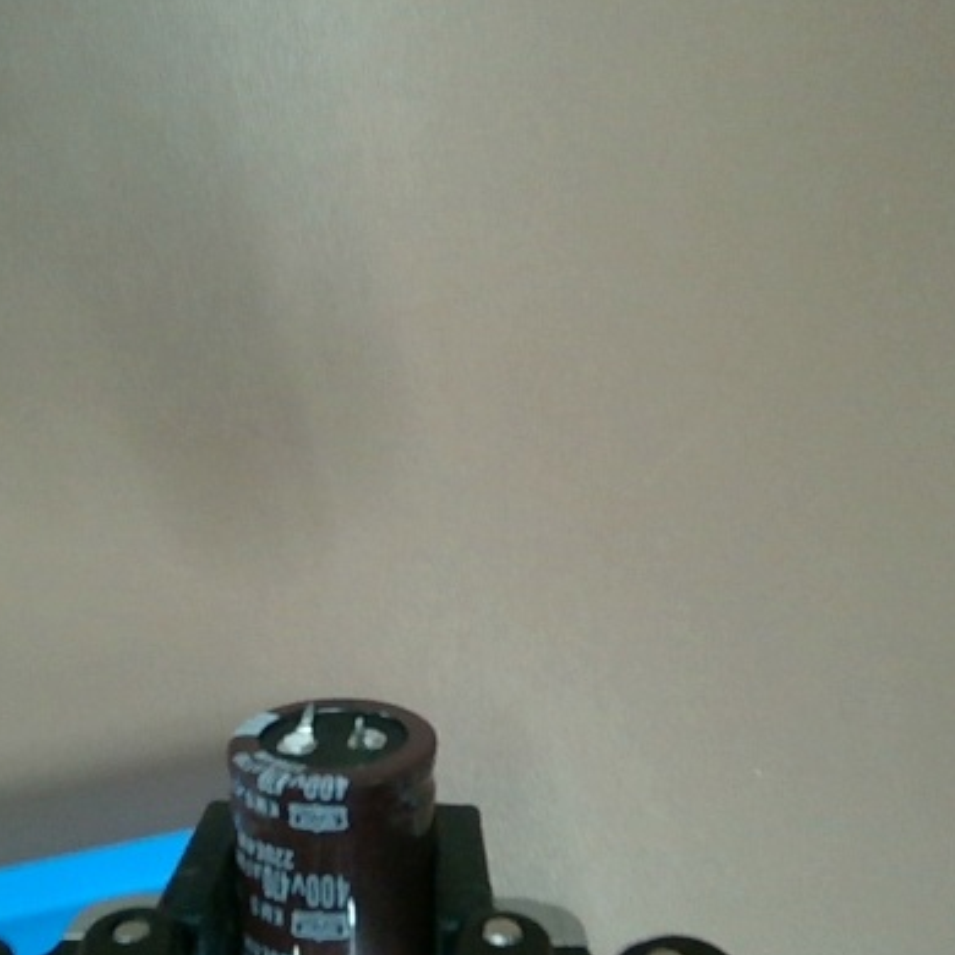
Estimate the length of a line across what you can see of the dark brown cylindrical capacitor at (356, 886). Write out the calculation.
Physical span ≈ 2.8 cm
Endpoints: (238, 886), (434, 886)
Span in pixels = 434 − 238 = 196 px
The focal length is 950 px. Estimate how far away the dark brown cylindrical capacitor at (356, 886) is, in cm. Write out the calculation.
Depth = focal length × physical span / span in pixels = 950 × 2.8 / 196 = 13.6 cm
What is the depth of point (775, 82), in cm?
27.7
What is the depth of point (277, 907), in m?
0.13
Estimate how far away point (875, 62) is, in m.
0.28
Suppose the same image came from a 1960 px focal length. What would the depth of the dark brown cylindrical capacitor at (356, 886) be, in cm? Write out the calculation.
Depth = focal length × physical span / span in pixels = 1960 × 2.8 / 196 = 28.0 cm
